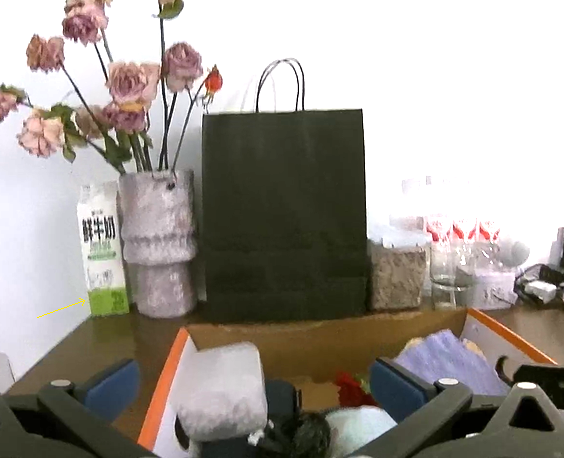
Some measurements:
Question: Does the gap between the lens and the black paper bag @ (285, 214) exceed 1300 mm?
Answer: No

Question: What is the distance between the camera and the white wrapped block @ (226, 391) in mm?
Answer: Approx. 253 mm

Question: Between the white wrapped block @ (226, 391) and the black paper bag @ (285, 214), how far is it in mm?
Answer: Approx. 342 mm

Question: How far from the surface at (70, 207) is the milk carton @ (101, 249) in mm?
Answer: Approx. 170 mm

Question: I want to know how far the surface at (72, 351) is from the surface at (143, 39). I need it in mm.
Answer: Approx. 586 mm

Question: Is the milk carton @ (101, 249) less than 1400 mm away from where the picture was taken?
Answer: Yes

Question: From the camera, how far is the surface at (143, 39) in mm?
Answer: Approx. 614 mm

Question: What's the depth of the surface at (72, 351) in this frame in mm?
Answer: Approx. 435 mm

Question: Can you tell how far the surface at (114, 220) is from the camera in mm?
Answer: Approx. 571 mm

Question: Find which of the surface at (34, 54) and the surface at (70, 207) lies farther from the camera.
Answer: The surface at (70, 207)

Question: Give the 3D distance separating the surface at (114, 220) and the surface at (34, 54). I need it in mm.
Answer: Approx. 317 mm

